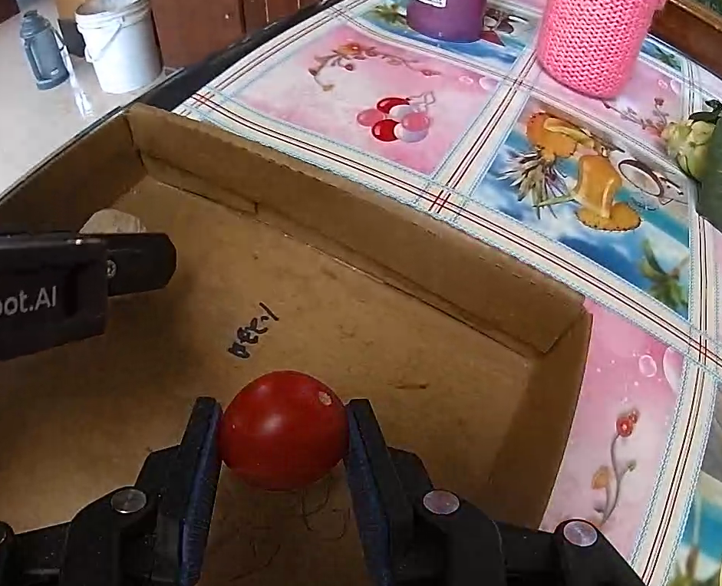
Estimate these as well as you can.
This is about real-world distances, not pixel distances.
Point column 613, row 233 to point column 436, row 94, how far? Tell me briefly.
13.5 centimeters
How far back from the lens is point column 111, row 518? Tell me briefly.
Maybe 6.4 centimeters.
From where the camera stands, is point column 560, row 126 or point column 303, row 284 closer? Answer in a sentence.
Point column 303, row 284 is nearer.
Guess how far point column 613, row 233 is from the lens. Tell me briefly.
Maybe 21.4 centimeters.
Work out how far point column 436, row 94 is from the camera's viewpoint. Tell me briefly.
Roughly 27.1 centimeters.
What is the depth separation between point column 499, row 182 and point column 19, row 132, the farther of the two? Tell me briefly.
About 119.0 centimeters further away.
Give me the direct distance from point column 19, row 132 to point column 111, row 518. Answer in a sentence.
It's about 198.2 centimeters.
